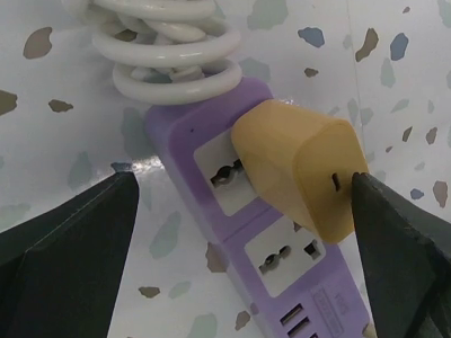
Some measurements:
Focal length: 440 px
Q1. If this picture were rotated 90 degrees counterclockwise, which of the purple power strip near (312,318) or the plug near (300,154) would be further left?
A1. The plug.

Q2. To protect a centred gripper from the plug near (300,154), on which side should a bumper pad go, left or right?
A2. Right.

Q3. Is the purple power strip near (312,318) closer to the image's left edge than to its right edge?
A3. No.

